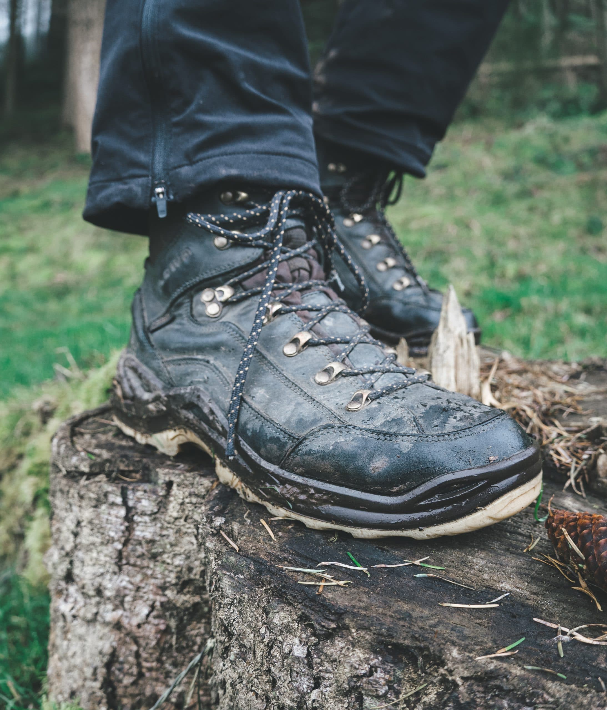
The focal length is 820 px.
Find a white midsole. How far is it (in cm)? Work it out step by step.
Pixel: (437, 530)
Edge pixels: (117, 424), (522, 509)
Size in pixels = √((522 - 117)² + (509 - 424)²) = 414 px
Physical size ≈ 23.0 cm
Distance = focal length · physical size / size in pixels = 820 · 23.0 / 414 = 45.6 cm
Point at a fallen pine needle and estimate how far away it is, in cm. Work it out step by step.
Pixel: (402, 563)
Edge pixels: (373, 568), (429, 558)
Size in pixels = √((429 - 373)² + (568 - 558)²) = 57 px
Physical size ≈ 3.1 cm
Distance = focal length · physical size / size in pixels = 820 · 3.1 / 57 = 44.6 cm
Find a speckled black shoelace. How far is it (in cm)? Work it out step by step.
Pixel: (281, 290)
Edge pixels: (253, 203), (368, 399)
Size in pixels = √((368 - 253)² + (399 - 203)²) = 227 px
Physical size ≈ 14.8 cm
Distance = focal length · physical size / size in pixels = 820 · 14.8 / 227 = 53.5 cm
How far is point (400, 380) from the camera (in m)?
0.50
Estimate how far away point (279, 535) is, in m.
0.47
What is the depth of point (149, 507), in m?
0.55
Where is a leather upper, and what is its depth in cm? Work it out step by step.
Pixel: (291, 385)
Edge pixels: (141, 289), (482, 465)
Size in pixels = √((482 - 141)² + (465 - 289)²) = 384 px
Physical size ≈ 23.6 cm
Distance = focal length · physical size / size in pixels = 820 · 23.6 / 384 = 50.4 cm
